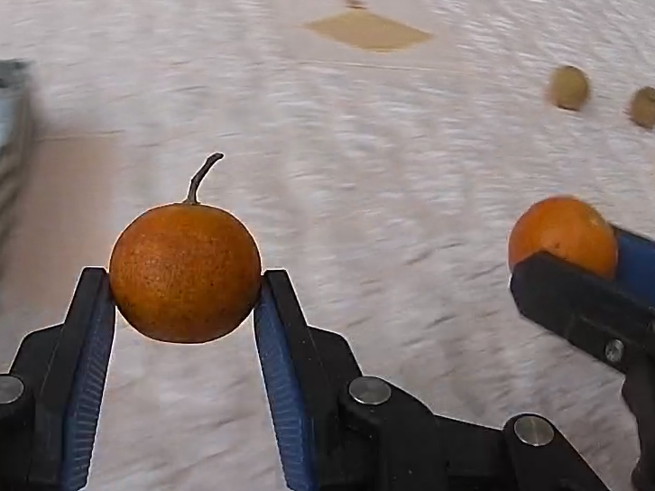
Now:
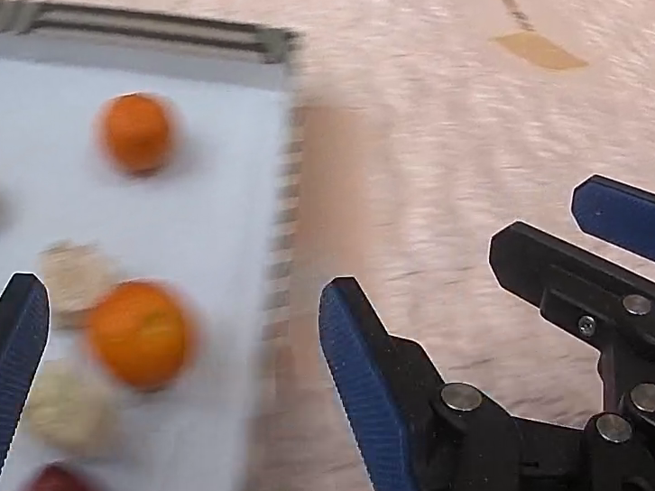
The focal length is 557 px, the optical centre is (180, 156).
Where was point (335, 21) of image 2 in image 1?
[115, 35]
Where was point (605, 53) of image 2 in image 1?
[459, 20]
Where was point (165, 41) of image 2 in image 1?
out of view
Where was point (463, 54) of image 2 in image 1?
[263, 49]
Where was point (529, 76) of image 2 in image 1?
[347, 61]
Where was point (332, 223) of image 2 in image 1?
[62, 267]
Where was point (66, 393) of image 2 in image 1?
out of view
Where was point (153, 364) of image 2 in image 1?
out of view
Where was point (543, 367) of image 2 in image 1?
hidden
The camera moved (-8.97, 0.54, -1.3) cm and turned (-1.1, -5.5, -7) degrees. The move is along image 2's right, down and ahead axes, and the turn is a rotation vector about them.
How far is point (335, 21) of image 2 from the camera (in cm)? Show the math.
Match in image 1: (115, 35)
Lens distortion: too large to triangulate
Estimated depth ~ 31.4 cm
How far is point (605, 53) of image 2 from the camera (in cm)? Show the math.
Match in image 1: (459, 20)
Lens distortion: too large to triangulate
Estimated depth ~ 31.2 cm
